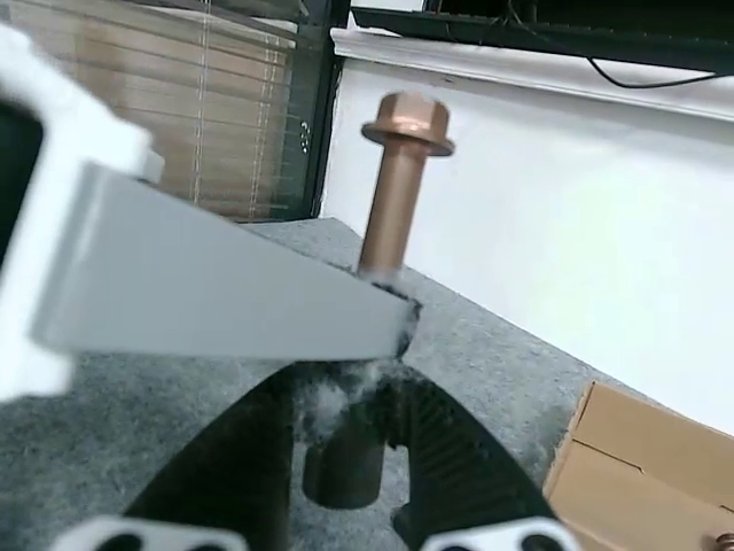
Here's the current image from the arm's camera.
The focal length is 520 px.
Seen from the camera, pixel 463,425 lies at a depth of 11 centimeters.
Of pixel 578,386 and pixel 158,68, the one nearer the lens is pixel 578,386.
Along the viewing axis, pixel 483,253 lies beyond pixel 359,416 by 47 centimeters.
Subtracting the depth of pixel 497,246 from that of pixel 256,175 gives 15 centimeters.
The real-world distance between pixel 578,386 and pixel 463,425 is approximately 39 centimeters.
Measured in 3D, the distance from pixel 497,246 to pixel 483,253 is 2 centimeters.
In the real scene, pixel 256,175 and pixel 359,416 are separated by 66 centimeters, point to point.
